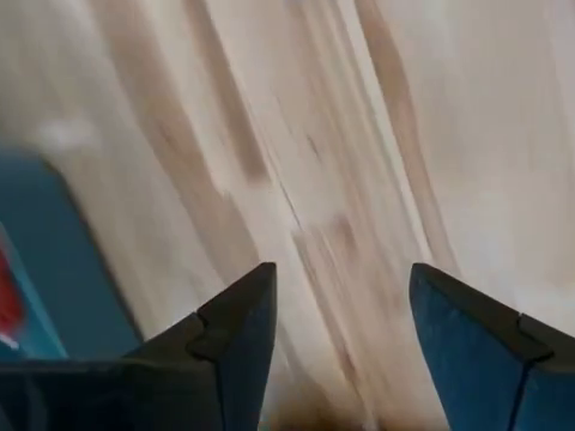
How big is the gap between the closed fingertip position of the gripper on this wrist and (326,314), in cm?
18.2

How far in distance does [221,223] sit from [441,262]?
0.158m

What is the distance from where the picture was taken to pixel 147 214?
1.028 feet

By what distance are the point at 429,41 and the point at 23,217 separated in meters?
0.298

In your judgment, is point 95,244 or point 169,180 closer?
point 169,180

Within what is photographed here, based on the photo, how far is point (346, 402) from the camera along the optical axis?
29.7 centimetres

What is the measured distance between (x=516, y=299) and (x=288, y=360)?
0.563ft

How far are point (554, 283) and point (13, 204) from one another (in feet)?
1.197

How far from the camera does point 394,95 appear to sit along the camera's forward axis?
227mm

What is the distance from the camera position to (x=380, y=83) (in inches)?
8.99

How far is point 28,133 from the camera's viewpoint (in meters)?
0.333

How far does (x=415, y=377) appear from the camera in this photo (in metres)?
0.272

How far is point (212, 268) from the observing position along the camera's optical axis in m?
0.306

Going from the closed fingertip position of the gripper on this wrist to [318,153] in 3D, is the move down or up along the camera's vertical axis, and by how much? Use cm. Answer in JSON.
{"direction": "up", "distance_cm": 6.0}

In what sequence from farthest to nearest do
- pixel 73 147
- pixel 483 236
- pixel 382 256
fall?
pixel 73 147 → pixel 382 256 → pixel 483 236

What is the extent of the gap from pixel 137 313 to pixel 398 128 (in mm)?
267

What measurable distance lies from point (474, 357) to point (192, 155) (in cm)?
24.9

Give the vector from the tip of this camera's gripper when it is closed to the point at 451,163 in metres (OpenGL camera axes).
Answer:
(0.081, 0.051, -0.118)

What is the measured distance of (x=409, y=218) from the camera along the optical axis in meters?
0.244

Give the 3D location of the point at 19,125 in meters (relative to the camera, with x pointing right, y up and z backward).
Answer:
(-0.222, 0.075, -0.333)

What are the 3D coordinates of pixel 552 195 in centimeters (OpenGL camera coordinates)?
(15.2, 1.1, -21.2)

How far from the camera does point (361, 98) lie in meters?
0.234

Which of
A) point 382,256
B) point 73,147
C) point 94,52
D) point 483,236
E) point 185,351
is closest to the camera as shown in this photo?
point 185,351

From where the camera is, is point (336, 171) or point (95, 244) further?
point (95, 244)

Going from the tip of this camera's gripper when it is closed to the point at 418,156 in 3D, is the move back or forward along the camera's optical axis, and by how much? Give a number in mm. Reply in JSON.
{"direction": "forward", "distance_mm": 123}

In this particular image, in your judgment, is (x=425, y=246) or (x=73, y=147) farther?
(x=73, y=147)

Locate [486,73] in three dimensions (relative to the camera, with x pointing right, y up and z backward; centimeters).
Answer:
(11.0, 7.8, -20.8)
